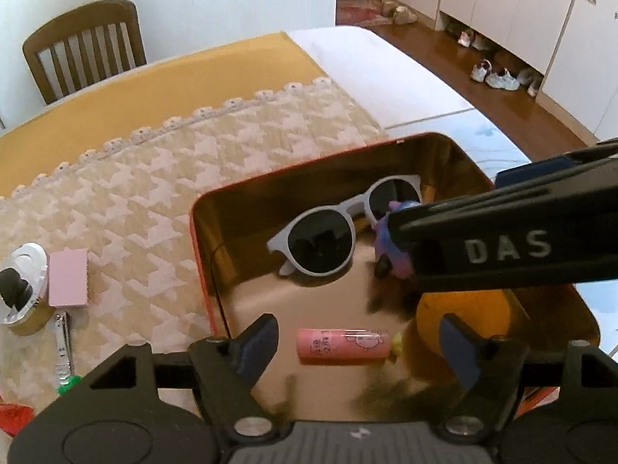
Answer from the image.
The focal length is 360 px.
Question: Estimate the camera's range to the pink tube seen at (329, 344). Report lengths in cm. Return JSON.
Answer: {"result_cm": 19.1}

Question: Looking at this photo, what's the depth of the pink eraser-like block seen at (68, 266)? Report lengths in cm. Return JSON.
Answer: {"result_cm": 20.2}

